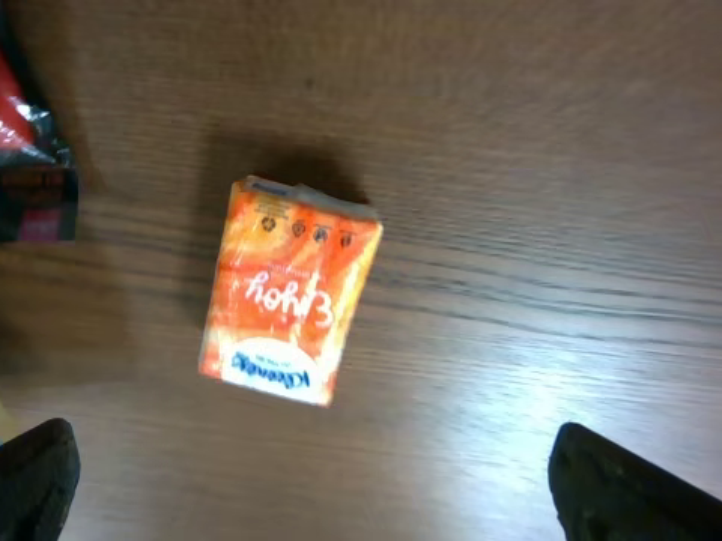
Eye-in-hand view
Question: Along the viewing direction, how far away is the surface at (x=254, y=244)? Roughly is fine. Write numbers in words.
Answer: Six inches

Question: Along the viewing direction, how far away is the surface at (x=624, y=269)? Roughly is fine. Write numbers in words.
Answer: Eight inches

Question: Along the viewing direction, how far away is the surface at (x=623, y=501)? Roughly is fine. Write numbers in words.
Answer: Three inches

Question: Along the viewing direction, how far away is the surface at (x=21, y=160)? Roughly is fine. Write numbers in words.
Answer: Six inches

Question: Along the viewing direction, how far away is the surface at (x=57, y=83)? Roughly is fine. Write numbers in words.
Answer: Six inches

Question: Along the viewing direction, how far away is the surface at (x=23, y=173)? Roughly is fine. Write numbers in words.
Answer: Seven inches

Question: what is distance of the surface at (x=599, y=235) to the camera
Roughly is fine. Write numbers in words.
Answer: Seven inches

